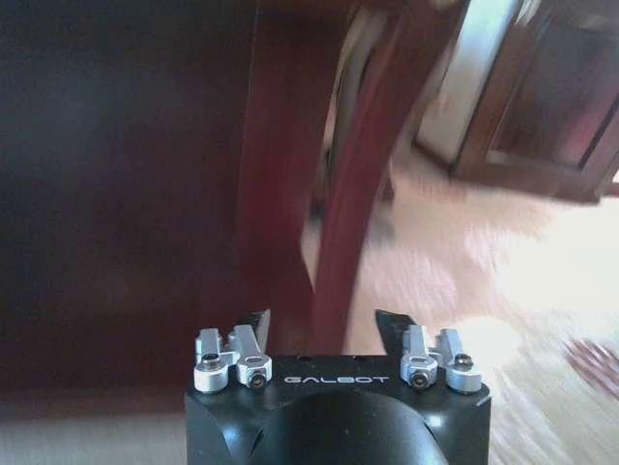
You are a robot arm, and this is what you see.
[request] Quick one: depth of the spot at pixel 590,35 (metres)? Just the number.
[reply] 1.50
[request] Quick one: depth of the spot at pixel 597,39 (metres)? Just the number.
[reply] 1.51
[request] Quick one: depth of the spot at pixel 596,16 (metres)? Just the number.
[reply] 1.47
[request] Quick one: depth of the spot at pixel 566,77 (metres)? Just the number.
[reply] 1.61
[request] Quick one: depth of the spot at pixel 528,14 (metres)? Just the number.
[reply] 1.47
